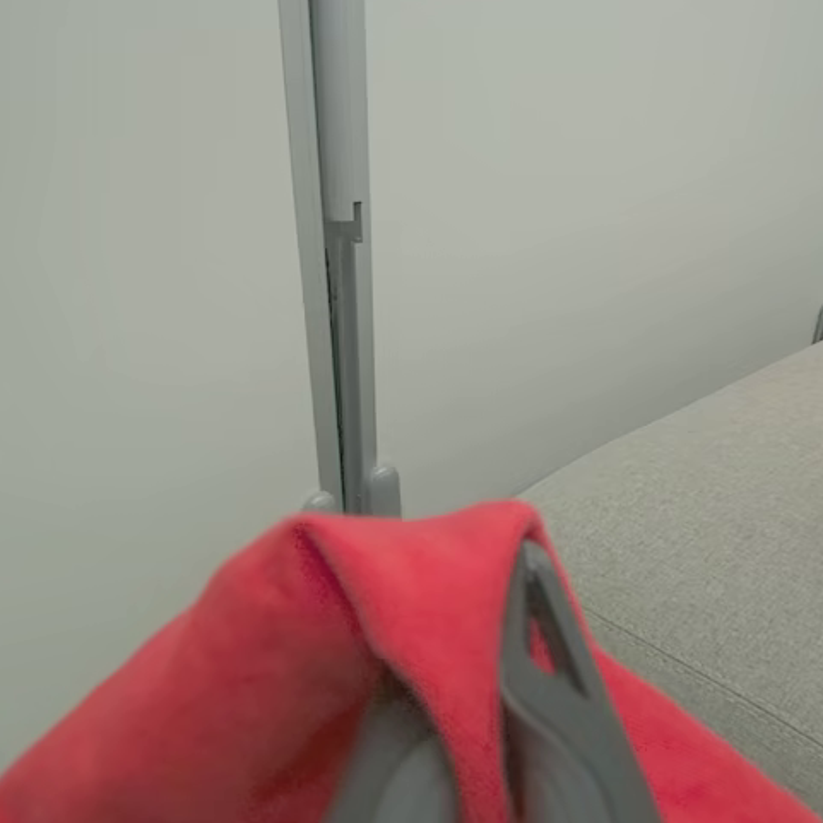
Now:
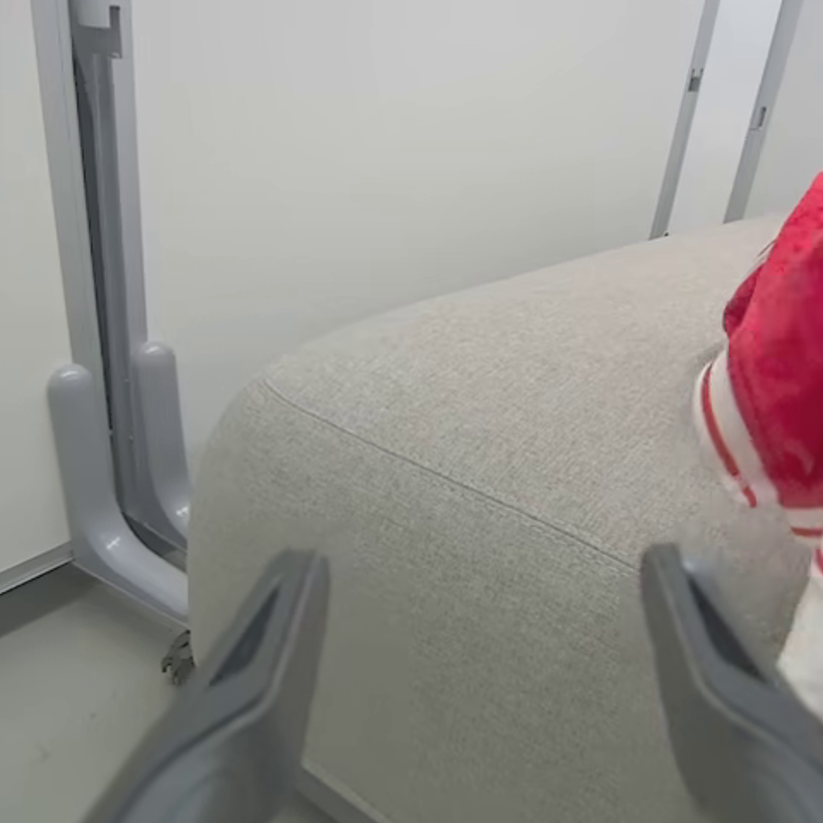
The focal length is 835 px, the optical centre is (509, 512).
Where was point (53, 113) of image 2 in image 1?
[310, 294]
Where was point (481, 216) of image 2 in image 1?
[662, 308]
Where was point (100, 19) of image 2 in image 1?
[345, 214]
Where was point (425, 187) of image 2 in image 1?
[611, 293]
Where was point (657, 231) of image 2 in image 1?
out of view
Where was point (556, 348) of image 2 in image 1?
[750, 510]
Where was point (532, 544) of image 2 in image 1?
[736, 720]
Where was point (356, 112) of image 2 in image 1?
[552, 241]
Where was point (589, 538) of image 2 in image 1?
[787, 719]
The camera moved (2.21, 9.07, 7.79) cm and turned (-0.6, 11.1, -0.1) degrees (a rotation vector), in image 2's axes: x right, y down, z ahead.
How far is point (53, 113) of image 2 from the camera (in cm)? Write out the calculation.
Same point in image 1: (310, 294)
Lens distortion: too large to triangulate
Depth ≈ 58.2 cm
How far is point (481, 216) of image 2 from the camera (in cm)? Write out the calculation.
Same point in image 1: (662, 308)
Lens distortion: small
With the camera's turn undone = (662, 308) rotated by (0.6, -11.1, 0.1) degrees = (499, 302)
Parallax in y = 302 − 216 = 86 px
Pixels from centre = 302 − 512 = -210 px
Depth = (focal length × move down − pixels from centre × move ahead) / parallax = (835 × 9.07 − (-210) × 7.79) / 86 = (7573.45 − (-1635.9)) / 86 = 9209.35 / 86 = 107.1 cm
